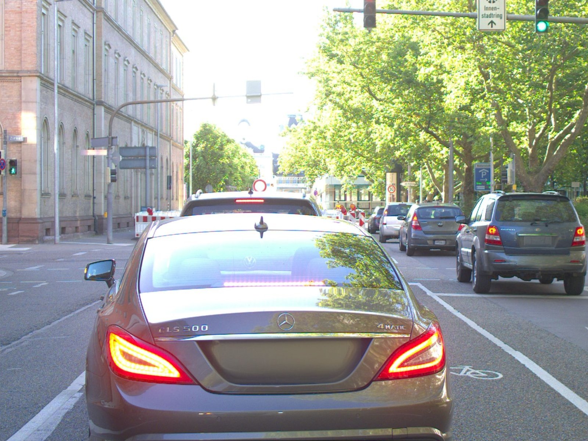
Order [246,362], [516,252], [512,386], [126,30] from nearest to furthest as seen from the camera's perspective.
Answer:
[246,362] → [512,386] → [516,252] → [126,30]

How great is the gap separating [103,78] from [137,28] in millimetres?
10142

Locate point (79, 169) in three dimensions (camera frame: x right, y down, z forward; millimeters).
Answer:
(-8572, -2014, 50340)

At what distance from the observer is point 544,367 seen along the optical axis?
38.3 ft

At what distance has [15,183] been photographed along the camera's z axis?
4427 cm

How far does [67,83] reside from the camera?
44.7 meters

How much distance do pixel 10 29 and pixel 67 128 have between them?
3994mm

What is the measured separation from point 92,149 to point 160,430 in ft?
142

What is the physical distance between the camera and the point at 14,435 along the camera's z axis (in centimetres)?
844

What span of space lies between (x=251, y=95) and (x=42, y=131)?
820 cm

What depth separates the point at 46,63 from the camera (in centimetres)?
4435

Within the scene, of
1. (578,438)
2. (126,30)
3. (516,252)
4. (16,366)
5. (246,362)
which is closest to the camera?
(246,362)

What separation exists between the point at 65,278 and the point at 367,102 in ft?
161

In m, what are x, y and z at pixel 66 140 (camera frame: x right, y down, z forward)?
(-8.06, -2.82, 44.66)

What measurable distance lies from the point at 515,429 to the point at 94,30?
47.7 m

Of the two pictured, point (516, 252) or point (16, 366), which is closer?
point (16, 366)

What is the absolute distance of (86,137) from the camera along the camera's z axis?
5280 centimetres

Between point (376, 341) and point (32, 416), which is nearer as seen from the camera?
point (376, 341)

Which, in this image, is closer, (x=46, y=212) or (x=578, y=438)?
(x=578, y=438)

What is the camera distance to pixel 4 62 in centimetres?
4506

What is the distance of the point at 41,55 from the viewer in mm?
44348

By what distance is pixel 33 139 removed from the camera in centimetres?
4425

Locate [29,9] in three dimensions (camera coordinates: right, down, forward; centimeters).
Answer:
(-931, -736, 4437)
